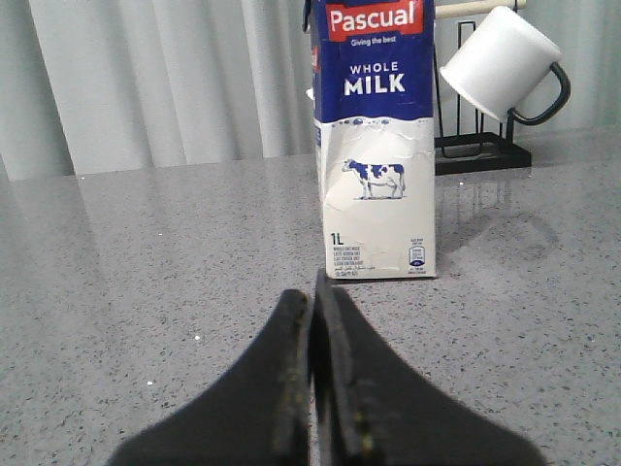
Would you say the milk carton at (377, 146) is left or right of the gripper?

Right

Where does the milk carton at (377, 146) lie vertically with respect to the gripper's line of approach, according to the wrist camera, in cm?

0.7 centimetres up

Looking at this photo, what's the depth of the milk carton at (377, 146), in cm?

29.7 centimetres

